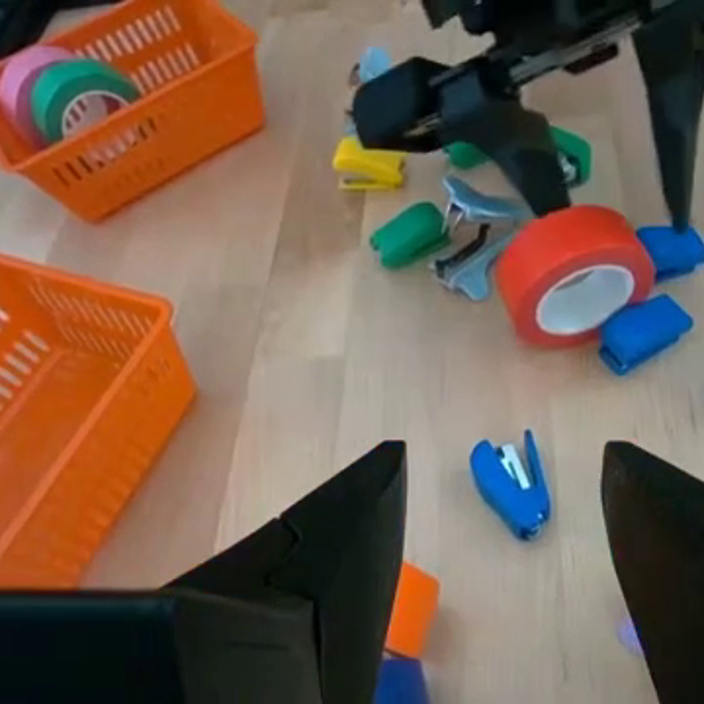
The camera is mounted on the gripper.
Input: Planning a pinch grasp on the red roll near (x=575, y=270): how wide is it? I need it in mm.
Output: 59 mm
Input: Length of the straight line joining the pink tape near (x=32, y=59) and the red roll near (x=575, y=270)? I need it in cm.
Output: 34.1 cm
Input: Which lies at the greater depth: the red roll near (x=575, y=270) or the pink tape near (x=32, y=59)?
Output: the pink tape
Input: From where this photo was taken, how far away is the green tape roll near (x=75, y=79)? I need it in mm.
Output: 353 mm
